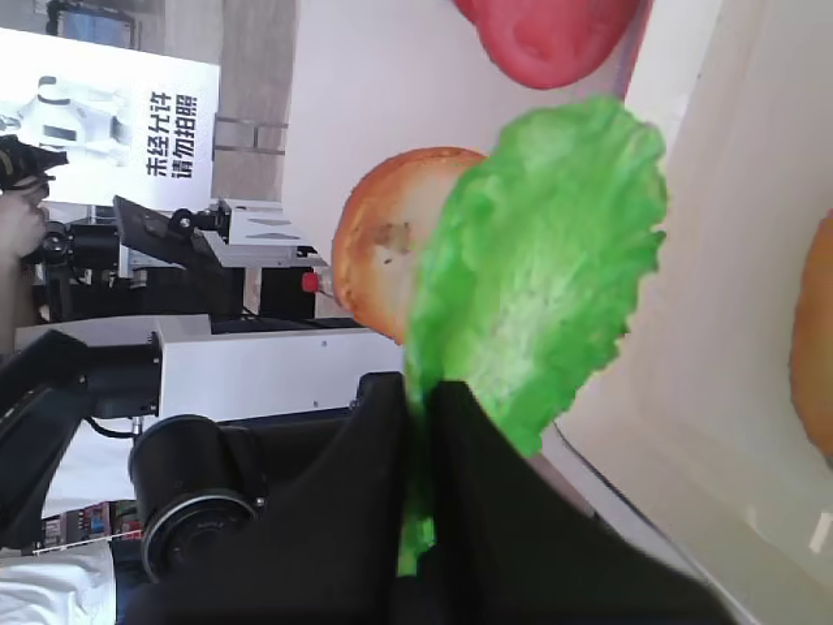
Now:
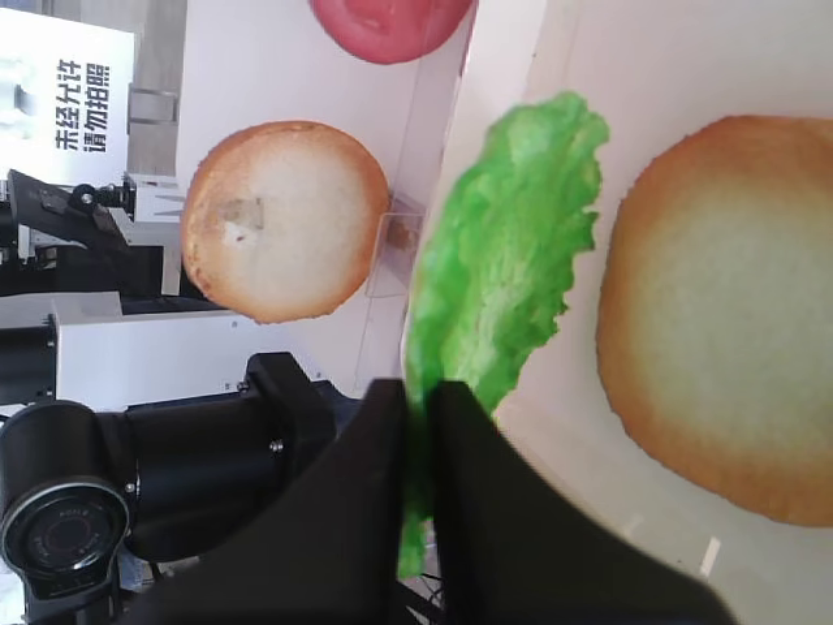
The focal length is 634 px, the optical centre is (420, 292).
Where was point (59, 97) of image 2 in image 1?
[151, 126]
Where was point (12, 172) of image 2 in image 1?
[117, 198]
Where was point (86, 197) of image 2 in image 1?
[184, 221]
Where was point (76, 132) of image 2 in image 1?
[165, 159]
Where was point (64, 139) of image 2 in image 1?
[154, 167]
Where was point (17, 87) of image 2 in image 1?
[113, 118]
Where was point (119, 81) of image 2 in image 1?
[205, 111]
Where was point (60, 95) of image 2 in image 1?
[152, 125]
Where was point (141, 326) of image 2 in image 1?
[237, 344]
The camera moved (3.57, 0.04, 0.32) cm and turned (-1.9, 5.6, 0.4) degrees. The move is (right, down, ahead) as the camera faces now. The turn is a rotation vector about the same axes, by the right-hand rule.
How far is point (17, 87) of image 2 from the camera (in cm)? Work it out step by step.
Same point in image 1: (113, 118)
Lens distortion: small
Without the rotation = (113, 118) rotated by (1.9, -5.6, -0.4) degrees = (27, 87)
Parallax in x = 27 - 17 = 10 px
Pixels from centre = 27 - 420 = -393 px
Depth = (focal length × move right - pixels from centre × move ahead) / parallax = (634 × 3.57 - (-393) × 0.32) / 10 = (2263.38 - (-125.76)) / 10 = 2389.14 / 10 = 238.9 cm
